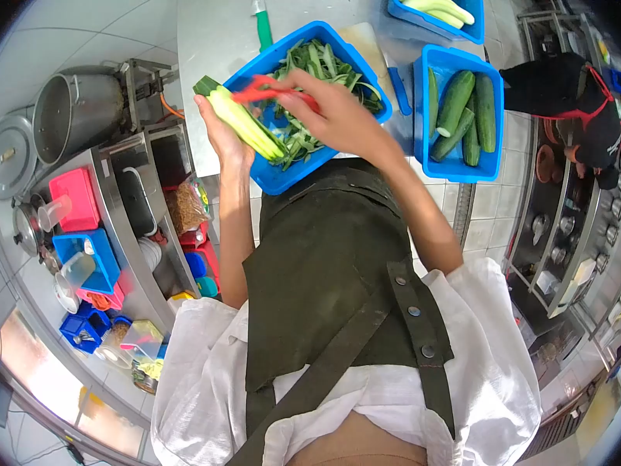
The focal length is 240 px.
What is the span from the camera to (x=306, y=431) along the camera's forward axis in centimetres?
13.0

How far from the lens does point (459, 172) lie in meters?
0.507

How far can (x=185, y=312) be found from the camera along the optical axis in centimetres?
32.4

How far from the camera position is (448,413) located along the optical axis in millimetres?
137

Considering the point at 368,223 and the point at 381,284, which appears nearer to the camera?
the point at 381,284

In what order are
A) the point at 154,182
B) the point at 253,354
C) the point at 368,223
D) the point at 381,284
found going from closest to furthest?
the point at 253,354
the point at 381,284
the point at 368,223
the point at 154,182

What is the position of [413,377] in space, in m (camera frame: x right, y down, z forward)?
(0.090, 0.124, 0.165)

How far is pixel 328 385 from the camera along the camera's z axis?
17.7 centimetres

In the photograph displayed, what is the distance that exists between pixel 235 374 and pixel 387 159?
28.9cm

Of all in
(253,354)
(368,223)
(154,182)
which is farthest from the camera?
(154,182)

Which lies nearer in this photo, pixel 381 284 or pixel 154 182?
pixel 381 284

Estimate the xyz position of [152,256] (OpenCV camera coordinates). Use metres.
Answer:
(-0.728, 0.102, 0.927)

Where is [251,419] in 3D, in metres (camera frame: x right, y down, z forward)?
(-0.051, 0.162, 0.157)

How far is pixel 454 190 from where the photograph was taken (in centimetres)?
150.5

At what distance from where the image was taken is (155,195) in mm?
840

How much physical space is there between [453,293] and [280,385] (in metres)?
0.229

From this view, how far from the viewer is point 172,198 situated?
1139mm

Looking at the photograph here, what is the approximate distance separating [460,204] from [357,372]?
6.686 ft

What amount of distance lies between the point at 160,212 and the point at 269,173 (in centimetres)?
69.1

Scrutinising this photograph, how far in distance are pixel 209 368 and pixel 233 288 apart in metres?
0.217

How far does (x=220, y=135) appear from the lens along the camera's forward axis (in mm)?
299

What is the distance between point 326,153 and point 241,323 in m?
0.338
